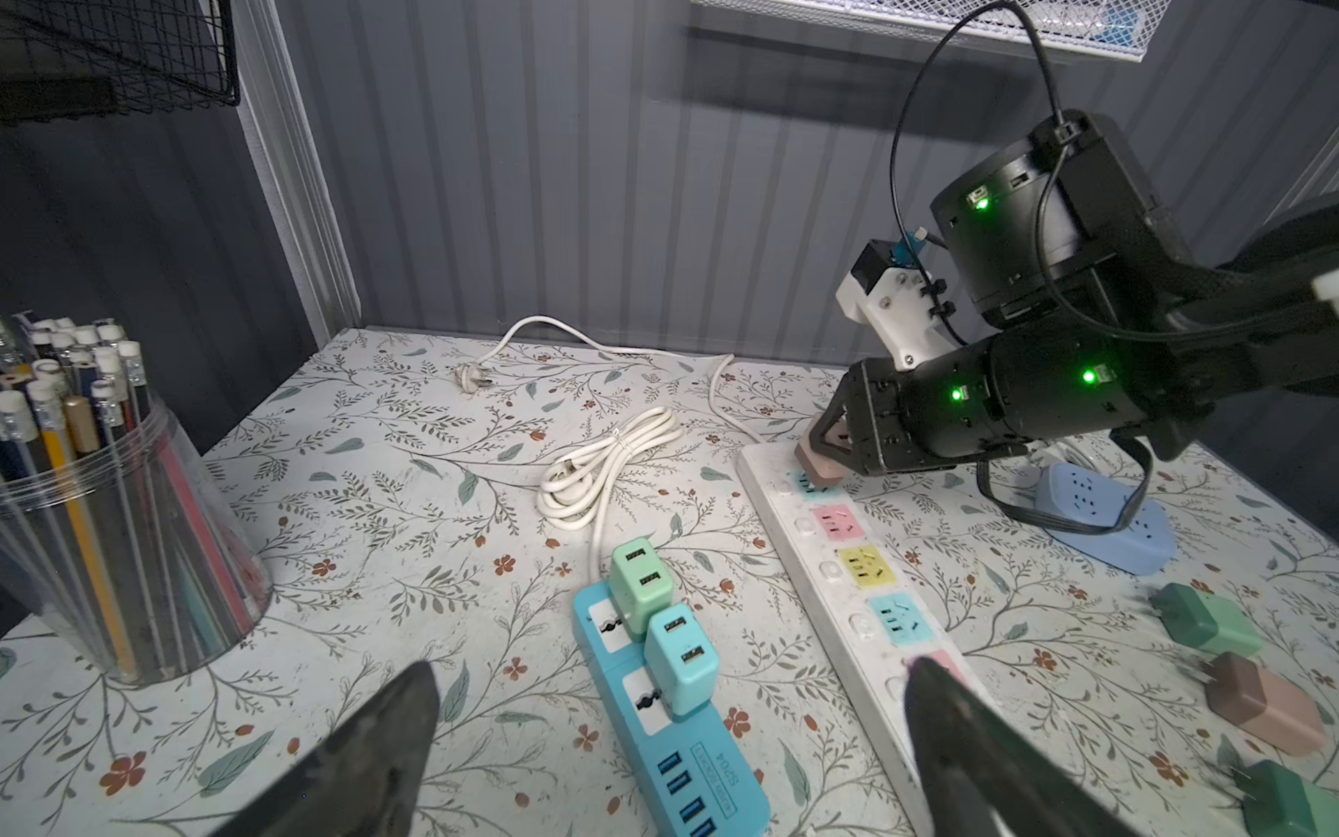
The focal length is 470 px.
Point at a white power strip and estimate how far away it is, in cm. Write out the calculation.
Location: (876, 626)
Edge pixels: (824, 648), (922, 600)
Span in the image = √((922 - 824)² + (648 - 600)²) = 109 px
True span ≈ 8.1 cm
Distance = focal length · true span / span in the image = 470 · 8.1 / 109 = 34.9 cm
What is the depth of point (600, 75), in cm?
50.5
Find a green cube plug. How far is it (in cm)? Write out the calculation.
Location: (1206, 623)
Edge pixels: (1198, 648), (1216, 596)
Span in the image = √((1216 - 1198)² + (648 - 596)²) = 55 px
True span ≈ 4.4 cm
Distance = focal length · true span / span in the image = 470 · 4.4 / 55 = 37.6 cm
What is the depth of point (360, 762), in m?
0.072
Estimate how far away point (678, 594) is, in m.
0.361
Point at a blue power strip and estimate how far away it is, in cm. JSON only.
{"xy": [704, 794], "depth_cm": 24.0}
